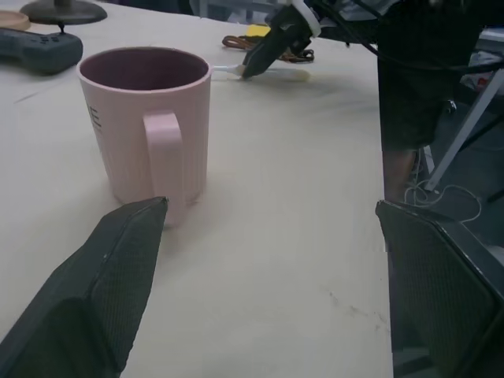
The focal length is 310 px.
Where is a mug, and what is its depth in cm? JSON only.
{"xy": [147, 94], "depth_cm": 15.5}
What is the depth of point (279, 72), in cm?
45.2
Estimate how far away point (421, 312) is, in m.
0.074
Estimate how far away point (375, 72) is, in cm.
50.2
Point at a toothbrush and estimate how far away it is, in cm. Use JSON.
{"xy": [286, 74], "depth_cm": 44.7}
